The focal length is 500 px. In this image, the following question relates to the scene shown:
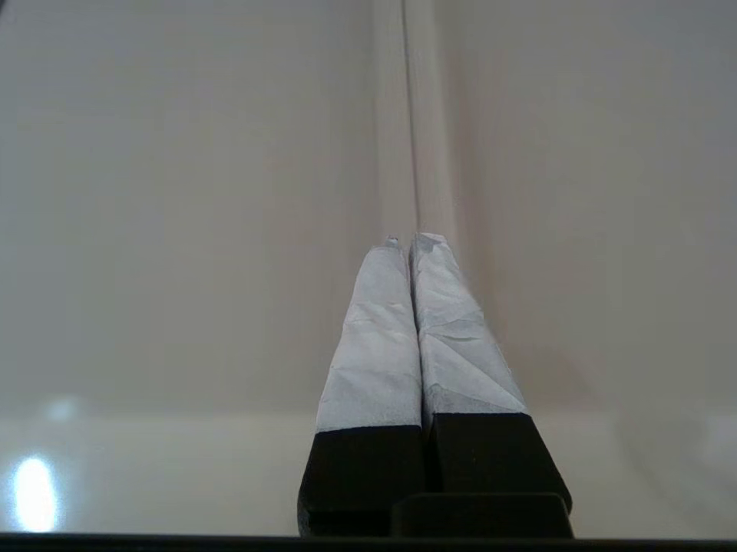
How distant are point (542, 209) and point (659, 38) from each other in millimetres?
79

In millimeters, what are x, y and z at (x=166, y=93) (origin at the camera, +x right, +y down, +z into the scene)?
(-72, -66, 178)

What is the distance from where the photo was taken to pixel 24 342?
15.7cm

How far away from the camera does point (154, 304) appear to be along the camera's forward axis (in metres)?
0.16

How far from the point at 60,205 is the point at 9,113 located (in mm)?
43

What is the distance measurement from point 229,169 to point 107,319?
0.208 ft

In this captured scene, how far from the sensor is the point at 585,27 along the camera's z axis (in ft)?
0.59

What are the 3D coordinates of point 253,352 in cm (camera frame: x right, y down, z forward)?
(-3.6, 2.4, 15.5)

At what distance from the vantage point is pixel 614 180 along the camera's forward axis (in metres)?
0.17

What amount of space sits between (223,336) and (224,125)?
7.5cm

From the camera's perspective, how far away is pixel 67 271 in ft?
0.53

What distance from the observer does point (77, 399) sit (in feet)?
0.50

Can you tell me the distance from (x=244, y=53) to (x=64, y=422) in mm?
139

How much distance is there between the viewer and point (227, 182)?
0.17 m

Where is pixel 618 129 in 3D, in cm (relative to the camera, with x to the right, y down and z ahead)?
(8.5, -5.0, 17.1)

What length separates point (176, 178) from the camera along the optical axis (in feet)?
0.56

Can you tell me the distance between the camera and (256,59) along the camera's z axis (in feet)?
0.59

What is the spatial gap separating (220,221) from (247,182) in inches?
0.64
